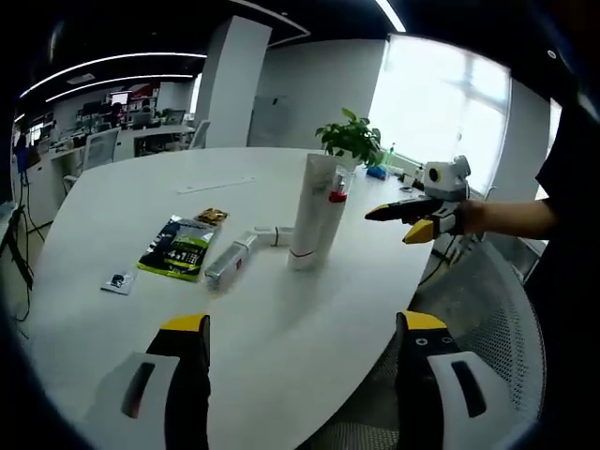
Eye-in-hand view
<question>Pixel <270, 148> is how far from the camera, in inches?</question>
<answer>Estimated at 50.6 inches.</answer>
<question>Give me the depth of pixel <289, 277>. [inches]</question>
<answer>The camera is 12.1 inches from pixel <289, 277>.</answer>
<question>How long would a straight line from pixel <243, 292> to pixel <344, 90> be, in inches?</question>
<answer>Close to 116.4 inches.</answer>
